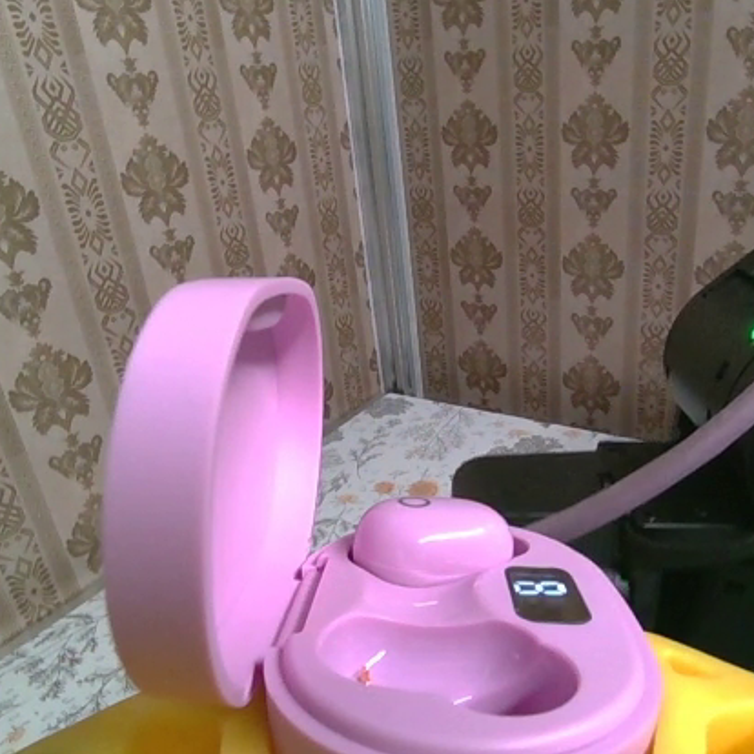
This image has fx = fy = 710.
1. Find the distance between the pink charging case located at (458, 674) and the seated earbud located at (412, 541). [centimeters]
1.9
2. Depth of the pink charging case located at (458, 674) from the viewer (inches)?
2.8
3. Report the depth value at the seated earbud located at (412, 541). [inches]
3.4
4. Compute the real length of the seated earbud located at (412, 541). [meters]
0.020
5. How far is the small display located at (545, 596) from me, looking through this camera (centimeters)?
8.1
